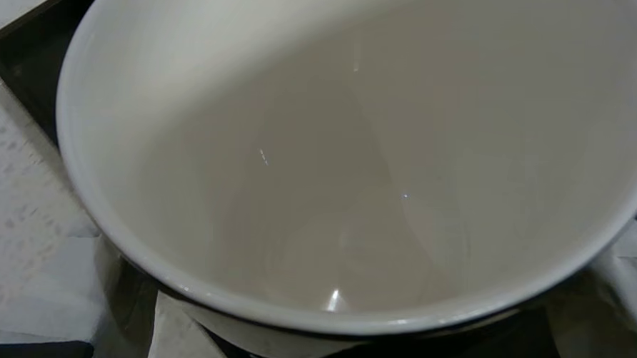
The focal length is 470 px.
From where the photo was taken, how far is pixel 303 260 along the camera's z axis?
148 mm

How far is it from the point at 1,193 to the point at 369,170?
0.476 ft

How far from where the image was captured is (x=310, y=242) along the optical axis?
5.89 inches

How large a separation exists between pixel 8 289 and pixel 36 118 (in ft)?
0.220

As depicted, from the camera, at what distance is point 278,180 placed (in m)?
0.146

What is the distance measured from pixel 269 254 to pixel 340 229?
0.024 meters

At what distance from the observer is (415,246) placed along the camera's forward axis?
147mm

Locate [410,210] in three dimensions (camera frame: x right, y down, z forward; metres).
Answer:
(0.029, 0.010, 0.150)

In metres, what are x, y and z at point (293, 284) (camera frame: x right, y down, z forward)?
(-0.008, 0.033, 0.146)

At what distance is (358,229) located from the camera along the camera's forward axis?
15.2 cm

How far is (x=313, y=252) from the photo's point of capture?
149 mm

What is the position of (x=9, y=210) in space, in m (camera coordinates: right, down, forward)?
(-0.121, 0.012, 0.174)

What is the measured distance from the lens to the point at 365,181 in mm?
153

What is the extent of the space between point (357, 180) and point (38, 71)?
148mm

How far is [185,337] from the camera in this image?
0.154m

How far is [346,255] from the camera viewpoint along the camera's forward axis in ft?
0.489
